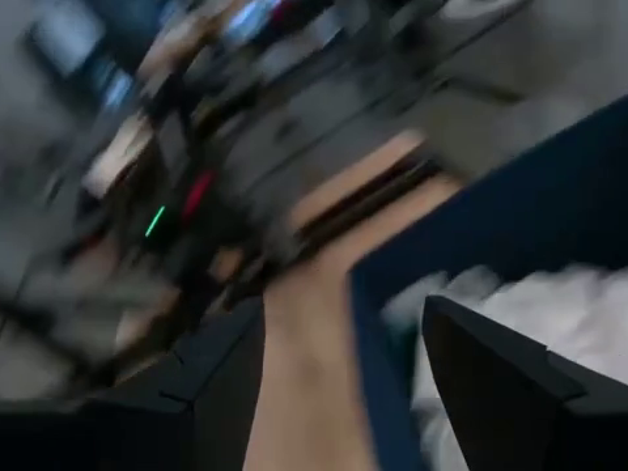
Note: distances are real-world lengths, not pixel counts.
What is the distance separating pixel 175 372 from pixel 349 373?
530 mm

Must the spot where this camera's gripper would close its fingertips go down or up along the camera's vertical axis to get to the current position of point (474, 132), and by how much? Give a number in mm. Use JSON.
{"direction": "up", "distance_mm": 521}

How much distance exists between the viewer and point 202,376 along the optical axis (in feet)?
0.209

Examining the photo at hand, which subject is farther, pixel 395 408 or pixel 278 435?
pixel 278 435

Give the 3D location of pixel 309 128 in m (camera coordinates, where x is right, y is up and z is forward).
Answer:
(-0.033, 0.742, 2.954)

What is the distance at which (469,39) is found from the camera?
271.4 centimetres

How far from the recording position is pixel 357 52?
9.110ft

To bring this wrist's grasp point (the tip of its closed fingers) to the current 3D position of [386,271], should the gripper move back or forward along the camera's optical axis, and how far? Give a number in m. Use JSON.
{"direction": "forward", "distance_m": 0.237}

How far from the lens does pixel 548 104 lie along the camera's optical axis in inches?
77.21

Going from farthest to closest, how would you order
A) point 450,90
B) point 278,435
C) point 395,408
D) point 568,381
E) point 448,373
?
1. point 450,90
2. point 278,435
3. point 395,408
4. point 448,373
5. point 568,381

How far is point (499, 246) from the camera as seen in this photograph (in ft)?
1.164

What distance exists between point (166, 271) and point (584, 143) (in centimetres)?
42.0

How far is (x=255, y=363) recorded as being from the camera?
9.2 centimetres

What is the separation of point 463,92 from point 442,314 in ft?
8.359

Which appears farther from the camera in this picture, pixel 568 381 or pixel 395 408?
pixel 395 408

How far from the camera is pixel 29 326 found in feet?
2.213

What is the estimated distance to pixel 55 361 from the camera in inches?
27.99

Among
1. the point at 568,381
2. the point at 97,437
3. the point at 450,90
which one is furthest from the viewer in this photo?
the point at 450,90

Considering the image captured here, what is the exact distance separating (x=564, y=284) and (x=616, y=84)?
200.7 cm

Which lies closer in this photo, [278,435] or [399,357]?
[399,357]

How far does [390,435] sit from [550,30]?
2.794 m

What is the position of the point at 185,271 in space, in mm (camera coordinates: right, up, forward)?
(-145, -40, 475)

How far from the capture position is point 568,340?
29.9 cm

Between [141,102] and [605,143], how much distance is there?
57.6cm

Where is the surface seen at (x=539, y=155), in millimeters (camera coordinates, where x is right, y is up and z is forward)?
(176, 63, 332)

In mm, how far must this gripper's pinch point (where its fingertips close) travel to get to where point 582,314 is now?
276

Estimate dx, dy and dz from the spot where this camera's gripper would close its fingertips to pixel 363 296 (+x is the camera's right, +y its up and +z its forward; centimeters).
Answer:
(3.0, -2.9, 22.8)
